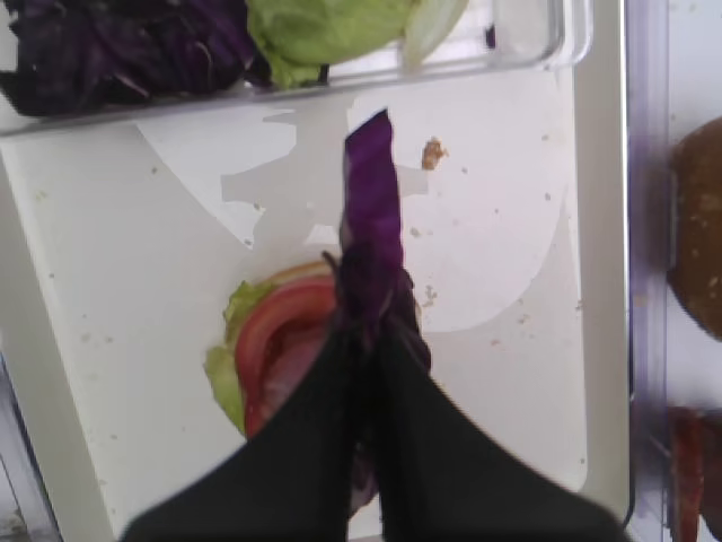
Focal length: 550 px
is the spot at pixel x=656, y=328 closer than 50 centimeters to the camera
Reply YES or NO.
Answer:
YES
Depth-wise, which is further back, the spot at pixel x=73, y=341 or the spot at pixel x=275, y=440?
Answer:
spot at pixel x=73, y=341
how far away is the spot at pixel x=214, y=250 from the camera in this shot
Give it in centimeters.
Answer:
23.5
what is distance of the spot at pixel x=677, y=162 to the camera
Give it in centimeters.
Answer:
21.2
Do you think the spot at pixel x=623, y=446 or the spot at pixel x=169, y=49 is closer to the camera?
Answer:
spot at pixel x=169, y=49
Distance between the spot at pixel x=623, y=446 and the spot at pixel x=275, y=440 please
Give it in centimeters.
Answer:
23.2
